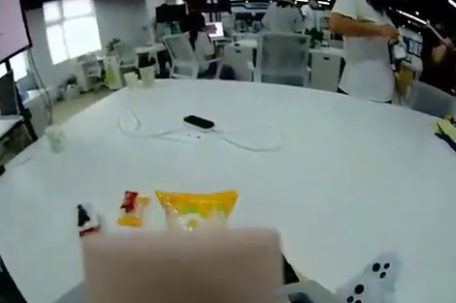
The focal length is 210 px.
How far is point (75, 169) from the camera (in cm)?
51.6
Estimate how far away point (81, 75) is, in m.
4.00
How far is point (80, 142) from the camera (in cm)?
65.8
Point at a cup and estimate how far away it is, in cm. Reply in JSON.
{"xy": [148, 73], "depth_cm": 105.5}
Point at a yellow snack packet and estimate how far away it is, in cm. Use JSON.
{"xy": [189, 211], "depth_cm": 12.0}
